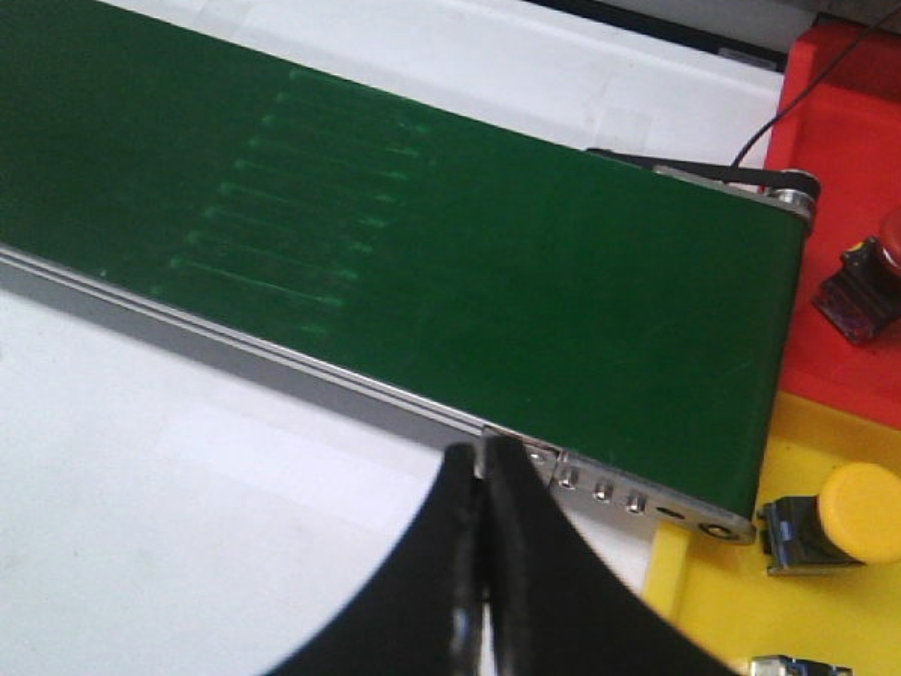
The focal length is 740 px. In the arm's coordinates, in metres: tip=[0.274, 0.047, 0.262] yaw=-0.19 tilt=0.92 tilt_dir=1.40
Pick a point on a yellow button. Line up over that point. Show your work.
Yellow button: pixel (868, 511)
Going straight down, the gripper lands at: (506, 672)
Gap right in the image ≈ 0.138 m
Gap up in the image ≈ 0.043 m
Image right, in the arm's axes = (cos(yaw), sin(yaw)) = (cos(-0.19), sin(-0.19)) = (0.982, -0.189)
Image up, in the arm's axes = (-sin(yaw), cos(yaw)) = (0.189, 0.982)
Move = gap right · image right + gap up · image up = 0.138 · (0.982, -0.189) + 0.043 · (0.189, 0.982) = (0.144, 0.016) m
Target = tip + move = (0.274, 0.047) + (0.144, 0.016) = (0.418, 0.063) m
Distance to move = √(0.144² + 0.016²) = 0.145 m
Lined up before the move (within 0.02 m)? 0.145 ≥ 0.02, so no
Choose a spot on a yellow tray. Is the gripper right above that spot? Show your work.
Yellow tray: pixel (876, 619)
Going straight down, the gripper lands at: (506, 672)
Gap right in the image ≈ 0.166 m
Gap up in the image ≈ 0.017 m
Image right, in the arm's axes = (cos(yaw), sin(yaw)) = (cos(-0.19), sin(-0.19)) = (0.982, -0.189)
Image up, in the arm's axes = (-sin(yaw), cos(yaw)) = (0.189, 0.982)
Move = gap right · image right + gap up · image up = 0.166 · (0.982, -0.189) + 0.017 · (0.189, 0.982) = (0.166, -0.015) m
Target = tip + move = (0.274, 0.047) + (0.166, -0.015) = (0.440, 0.032) m
Distance to move = √(0.166² + (-0.015)²) = 0.167 m
Lined up (within 0.02 m)? 0.167 ≥ 0.02, so no
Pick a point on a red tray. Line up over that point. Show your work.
Red tray: pixel (879, 130)
Going straight down, the gripper lands at: (506, 672)
Gap right in the image ≈ 0.241 m
Gap up in the image ≈ 0.291 m
Image right, in the arm's axes = (cos(yaw), sin(yaw)) = (cos(-0.19), sin(-0.19)) = (0.982, -0.189)
Image up, in the arm's axes = (-sin(yaw), cos(yaw)) = (0.189, 0.982)
Move = gap right · image right + gap up · image up = 0.241 · (0.982, -0.189) + 0.291 · (0.189, 0.982) = (0.292, 0.240) m
Target = tip + move = (0.274, 0.047) + (0.292, 0.240) = (0.566, 0.287) m
Distance to move = √(0.292² + 0.240²) = 0.378 m
Lined up before the move (within 0.02 m)? 0.378 ≥ 0.02, so no
